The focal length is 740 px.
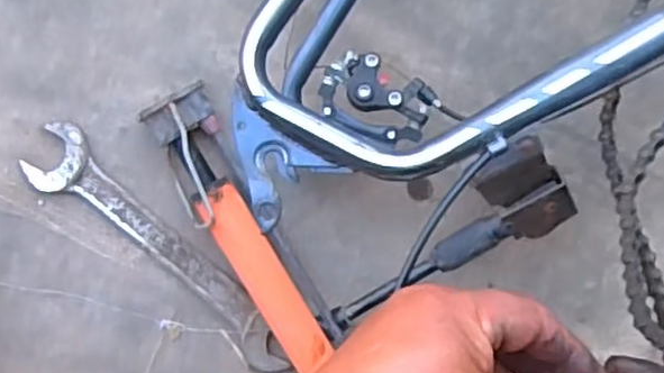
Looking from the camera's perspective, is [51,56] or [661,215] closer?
[51,56]

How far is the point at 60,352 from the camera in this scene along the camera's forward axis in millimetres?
602

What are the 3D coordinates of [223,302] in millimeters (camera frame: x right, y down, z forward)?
(-90, 96, 609)

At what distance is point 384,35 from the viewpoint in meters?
0.614

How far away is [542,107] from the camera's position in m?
0.427

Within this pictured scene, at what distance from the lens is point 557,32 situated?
0.635 meters

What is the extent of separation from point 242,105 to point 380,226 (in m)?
0.234

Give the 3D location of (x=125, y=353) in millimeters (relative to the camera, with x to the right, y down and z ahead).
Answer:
(-171, 138, 605)

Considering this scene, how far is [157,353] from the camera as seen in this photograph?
23.94 inches

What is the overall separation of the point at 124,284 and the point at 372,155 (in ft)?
0.938

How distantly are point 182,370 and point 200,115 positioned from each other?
0.699 feet

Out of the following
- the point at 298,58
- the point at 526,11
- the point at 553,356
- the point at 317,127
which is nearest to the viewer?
the point at 553,356

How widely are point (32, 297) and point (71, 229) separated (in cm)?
6.4

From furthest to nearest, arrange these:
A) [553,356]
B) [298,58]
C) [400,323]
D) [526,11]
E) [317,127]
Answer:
[526,11] > [298,58] > [317,127] > [553,356] > [400,323]

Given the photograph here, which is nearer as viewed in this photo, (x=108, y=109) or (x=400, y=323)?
(x=400, y=323)

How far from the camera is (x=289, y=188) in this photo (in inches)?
23.87

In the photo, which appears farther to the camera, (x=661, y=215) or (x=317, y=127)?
(x=661, y=215)

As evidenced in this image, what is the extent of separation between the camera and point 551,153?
0.643m

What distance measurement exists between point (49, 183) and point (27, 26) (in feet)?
0.412

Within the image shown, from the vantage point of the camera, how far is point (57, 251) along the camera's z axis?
1.938 feet

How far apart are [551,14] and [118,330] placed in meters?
0.446

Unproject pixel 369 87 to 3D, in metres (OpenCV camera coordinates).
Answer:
(0.026, -0.071, 0.535)

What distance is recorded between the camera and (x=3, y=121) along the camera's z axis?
22.85 inches
